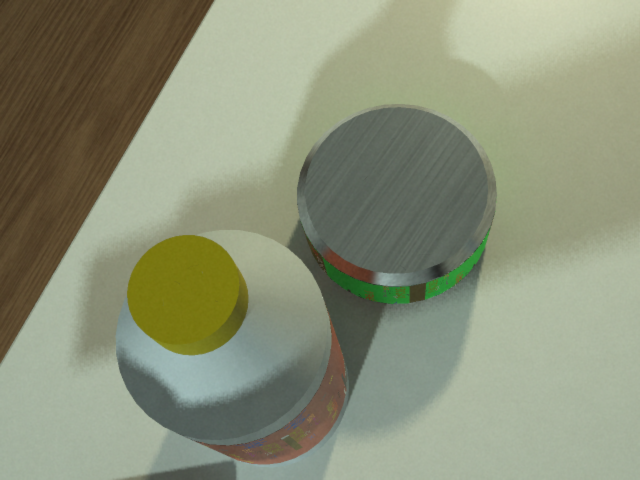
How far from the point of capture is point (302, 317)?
0.774ft

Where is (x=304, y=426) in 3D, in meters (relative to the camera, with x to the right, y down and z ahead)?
(-0.005, 0.064, 0.270)

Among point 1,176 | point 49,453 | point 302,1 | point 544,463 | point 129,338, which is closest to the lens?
point 129,338

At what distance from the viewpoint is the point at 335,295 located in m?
0.353

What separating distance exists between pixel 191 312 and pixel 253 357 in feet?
0.094

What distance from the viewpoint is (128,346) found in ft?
0.779

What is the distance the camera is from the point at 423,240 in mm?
321

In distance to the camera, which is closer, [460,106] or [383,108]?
[383,108]

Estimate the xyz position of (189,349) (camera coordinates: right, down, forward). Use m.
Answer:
(-0.034, 0.029, 0.205)

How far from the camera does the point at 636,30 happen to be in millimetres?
385

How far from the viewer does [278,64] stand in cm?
39.9

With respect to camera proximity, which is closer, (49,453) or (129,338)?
(129,338)

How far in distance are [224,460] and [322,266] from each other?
3.66 inches

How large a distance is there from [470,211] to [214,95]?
150mm

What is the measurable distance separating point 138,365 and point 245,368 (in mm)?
34

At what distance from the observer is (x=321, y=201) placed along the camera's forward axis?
332 millimetres

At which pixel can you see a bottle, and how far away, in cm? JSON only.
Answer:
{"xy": [233, 347], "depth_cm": 21.8}

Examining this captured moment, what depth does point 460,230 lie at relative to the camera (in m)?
0.321
